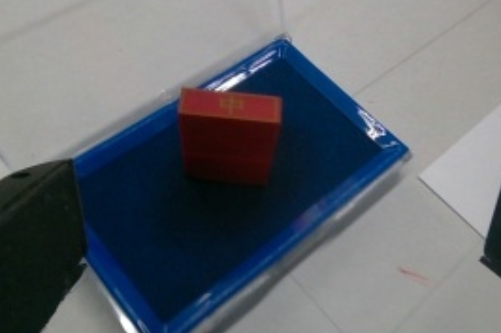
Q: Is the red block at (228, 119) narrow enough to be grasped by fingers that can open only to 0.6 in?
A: no
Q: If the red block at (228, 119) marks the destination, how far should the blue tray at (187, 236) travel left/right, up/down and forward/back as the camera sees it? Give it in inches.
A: 0.7 in to the right, 1.6 in up and 0.7 in back
